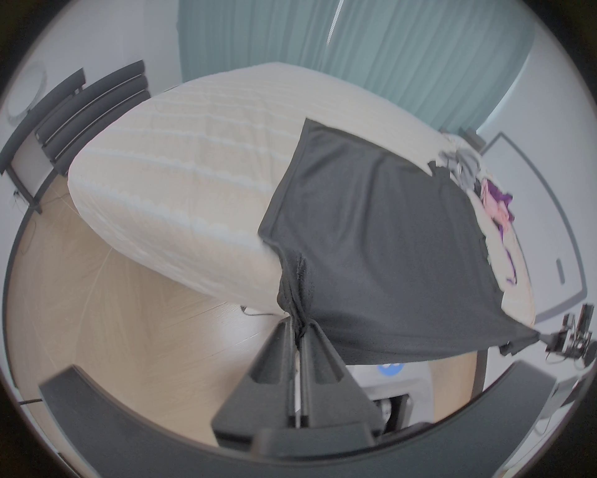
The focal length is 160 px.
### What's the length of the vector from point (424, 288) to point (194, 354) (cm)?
They're about 63.5 centimetres apart.

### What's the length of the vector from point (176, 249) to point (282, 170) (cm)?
They're about 18.4 centimetres apart.

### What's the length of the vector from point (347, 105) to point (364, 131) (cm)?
They're about 21.9 centimetres apart.

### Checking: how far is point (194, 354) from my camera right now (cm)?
Maybe 40.0 centimetres.

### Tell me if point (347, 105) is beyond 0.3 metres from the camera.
yes

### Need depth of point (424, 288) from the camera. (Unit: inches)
I'd say 7.2 inches.

